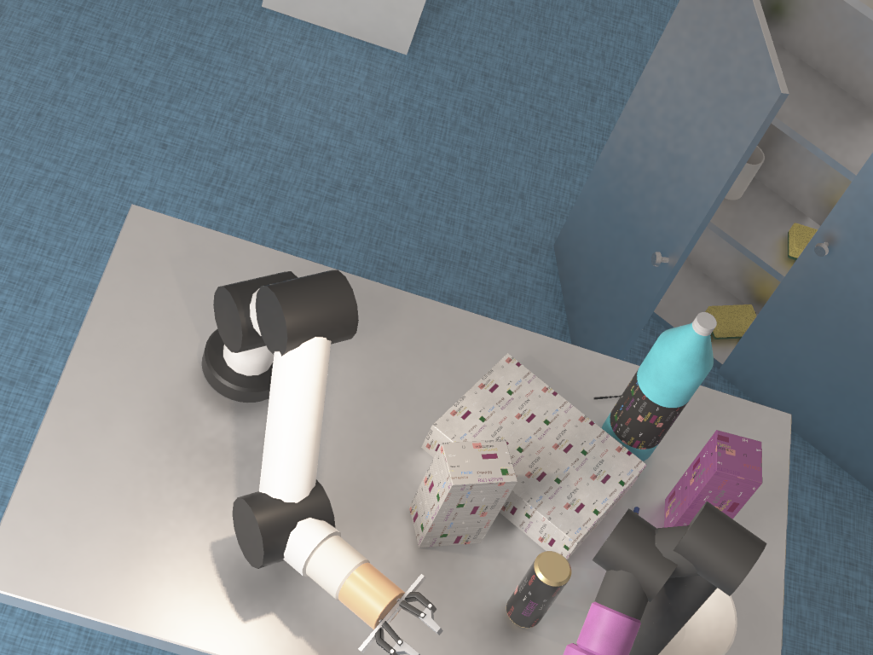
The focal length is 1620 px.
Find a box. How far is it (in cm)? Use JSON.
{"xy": [544, 455], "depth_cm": 237.4}
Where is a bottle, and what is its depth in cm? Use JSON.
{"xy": [662, 386], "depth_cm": 233.8}
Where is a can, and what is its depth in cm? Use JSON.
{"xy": [539, 588], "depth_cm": 217.9}
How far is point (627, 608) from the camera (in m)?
1.872
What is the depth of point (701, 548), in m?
1.847
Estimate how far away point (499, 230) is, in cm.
359.6
